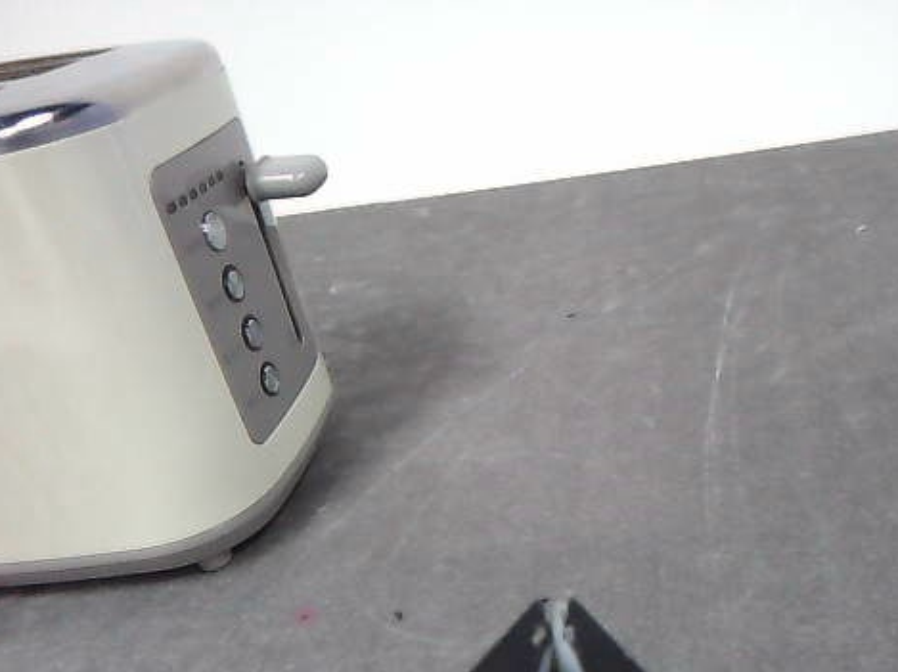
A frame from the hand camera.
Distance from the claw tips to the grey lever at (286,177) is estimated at 28.2 centimeters.
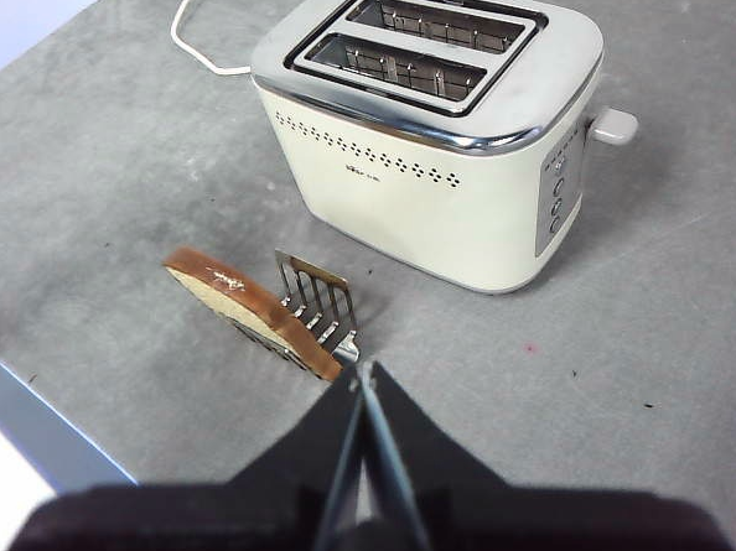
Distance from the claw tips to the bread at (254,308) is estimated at 23.9 centimeters.
